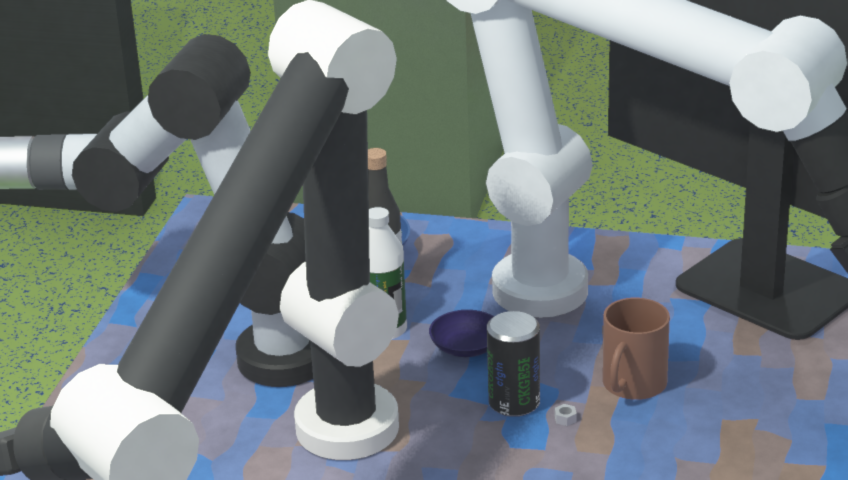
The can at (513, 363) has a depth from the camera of 7 feet.
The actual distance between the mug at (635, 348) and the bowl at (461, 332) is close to 1 foot.
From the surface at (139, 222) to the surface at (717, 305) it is 6 feet.
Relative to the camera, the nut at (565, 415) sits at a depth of 8 feet.
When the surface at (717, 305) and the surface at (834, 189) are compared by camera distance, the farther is the surface at (717, 305).
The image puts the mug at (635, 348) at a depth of 8 feet.
